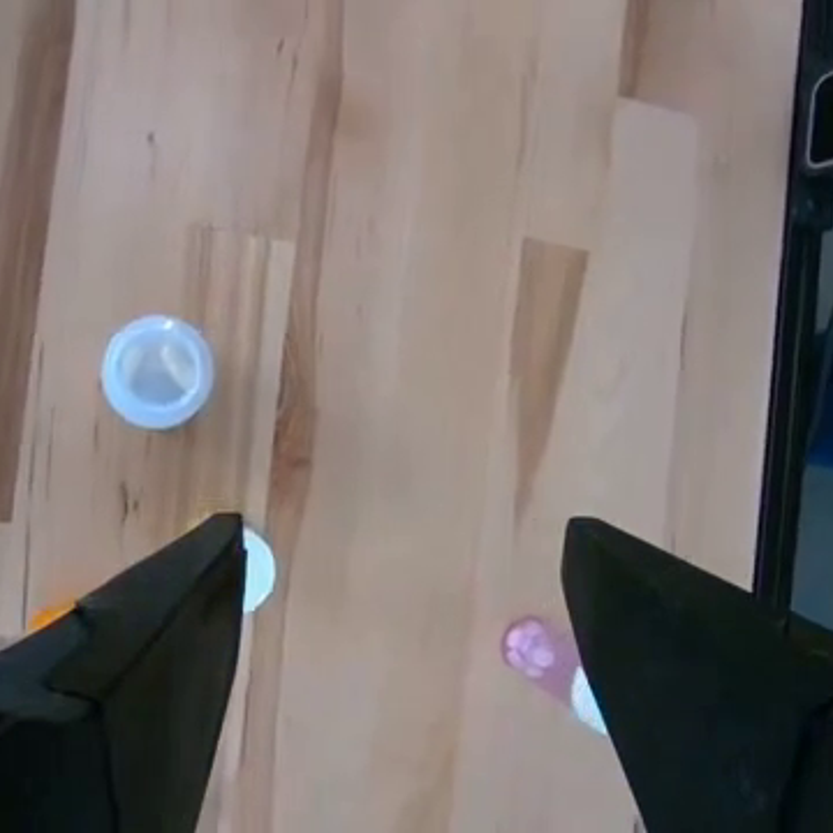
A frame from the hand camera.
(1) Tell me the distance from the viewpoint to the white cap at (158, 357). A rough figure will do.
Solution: The depth is 0.21 meters.
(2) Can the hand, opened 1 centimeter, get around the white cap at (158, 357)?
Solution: No
